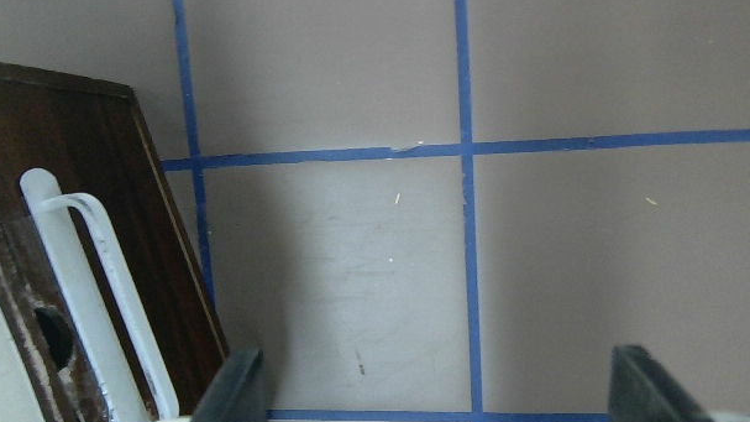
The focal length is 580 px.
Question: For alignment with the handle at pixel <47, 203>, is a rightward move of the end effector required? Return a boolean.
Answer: false

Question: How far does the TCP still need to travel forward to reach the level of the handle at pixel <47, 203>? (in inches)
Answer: It's 7.7 in.

